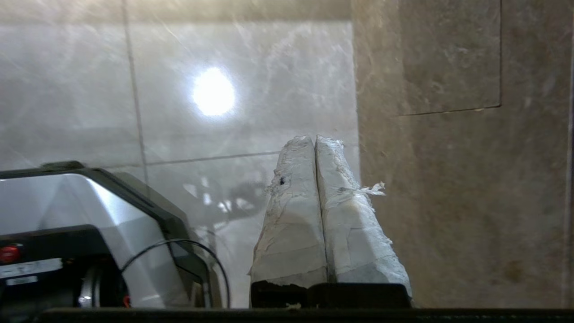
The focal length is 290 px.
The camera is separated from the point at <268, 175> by 77.1 centimetres.
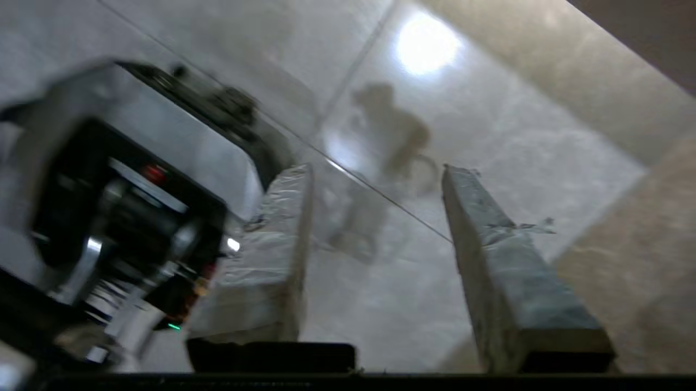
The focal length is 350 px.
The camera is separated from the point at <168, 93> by 51.1 centimetres.
